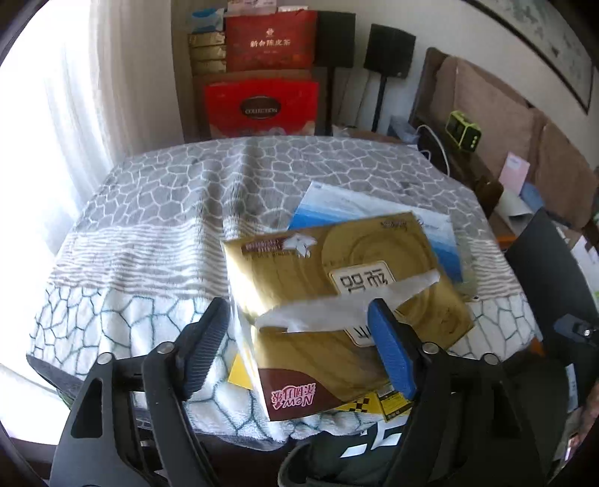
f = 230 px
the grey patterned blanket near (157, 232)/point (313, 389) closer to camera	point (313, 389)
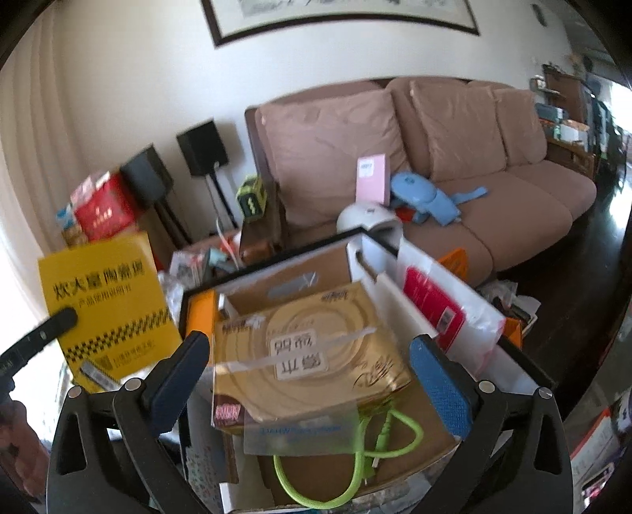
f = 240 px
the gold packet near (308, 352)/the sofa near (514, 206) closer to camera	the gold packet
